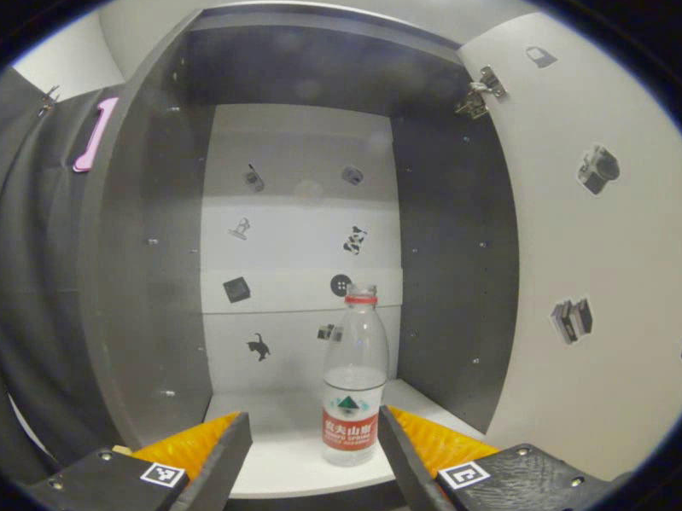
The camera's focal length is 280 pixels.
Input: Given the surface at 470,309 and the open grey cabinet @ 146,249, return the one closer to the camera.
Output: The open grey cabinet @ 146,249.
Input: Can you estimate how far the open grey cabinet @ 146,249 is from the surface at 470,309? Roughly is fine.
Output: 375 millimeters.
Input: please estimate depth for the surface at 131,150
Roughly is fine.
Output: 145 millimeters.
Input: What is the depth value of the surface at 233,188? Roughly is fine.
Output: 427 millimeters.
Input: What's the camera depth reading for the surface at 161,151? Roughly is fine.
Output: 208 millimeters.
